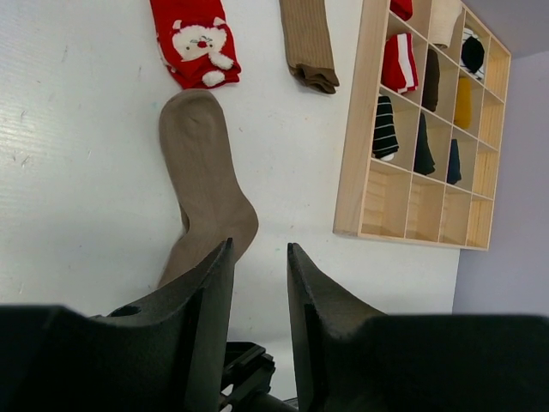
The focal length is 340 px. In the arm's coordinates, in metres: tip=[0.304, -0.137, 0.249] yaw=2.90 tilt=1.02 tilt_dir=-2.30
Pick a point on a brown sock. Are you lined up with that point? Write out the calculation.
Brown sock: pixel (310, 57)
Going straight down, the gripper lands at: (125, 218)
Error right in the picture: about 0.229 m
Error up in the picture: about 0.211 m
Picture right, in the arm's axes = (cos(yaw), sin(yaw)) = (cos(2.90), sin(2.90)) = (-0.971, 0.239)
Picture up, in the arm's axes = (-sin(yaw), cos(yaw)) = (-0.239, -0.971)
Move = error right * picture right + error up * picture up = 0.229 * (-0.971, 0.239) + 0.211 * (-0.239, -0.971) = (-0.273, -0.150) m
New position = tip + move = (0.304, -0.137) + (-0.273, -0.150) = (0.031, -0.287) m
Length of the move = sqrt((-0.273)^2 + (-0.150)^2) = 0.311 m
Lined up (within 0.02 m)? 0.311 >= 0.02, so no
